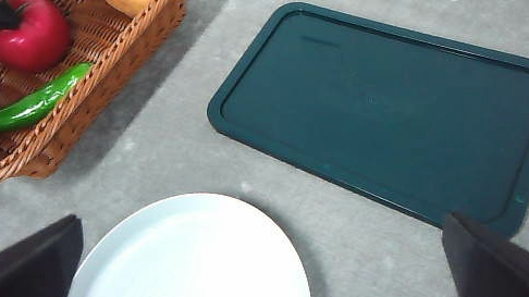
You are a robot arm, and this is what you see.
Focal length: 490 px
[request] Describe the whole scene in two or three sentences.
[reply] A round white plate and a dark green rectangular tray sit on a mottled grey surface, both looking empty. At the upper left is a brown basket holding a red item, a long green item and part of a yellowish one. Dark, blurry gripper fingers show at the lower left and lower right edges.
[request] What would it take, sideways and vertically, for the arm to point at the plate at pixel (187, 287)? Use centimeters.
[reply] left: 5.5 cm; down: 17.9 cm
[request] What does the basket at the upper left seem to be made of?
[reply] Woven wicker or a similar material
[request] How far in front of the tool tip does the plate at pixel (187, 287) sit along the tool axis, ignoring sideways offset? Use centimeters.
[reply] 18.5 cm
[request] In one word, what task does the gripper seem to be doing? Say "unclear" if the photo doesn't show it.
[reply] Unclear
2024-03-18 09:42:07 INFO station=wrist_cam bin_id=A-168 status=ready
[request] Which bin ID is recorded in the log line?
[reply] The recorded bin ID is A-168.
